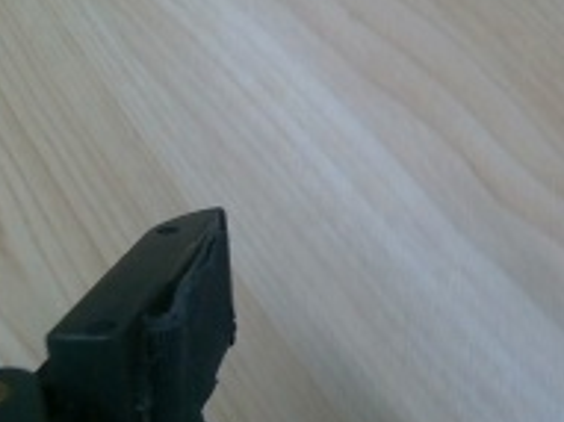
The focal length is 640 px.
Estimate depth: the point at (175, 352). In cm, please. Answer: 7.7
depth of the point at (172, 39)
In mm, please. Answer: 182
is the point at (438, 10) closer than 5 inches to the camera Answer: no
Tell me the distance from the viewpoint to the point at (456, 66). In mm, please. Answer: 187
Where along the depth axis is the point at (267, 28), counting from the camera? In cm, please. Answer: 18.6
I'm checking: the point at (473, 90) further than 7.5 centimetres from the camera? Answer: yes
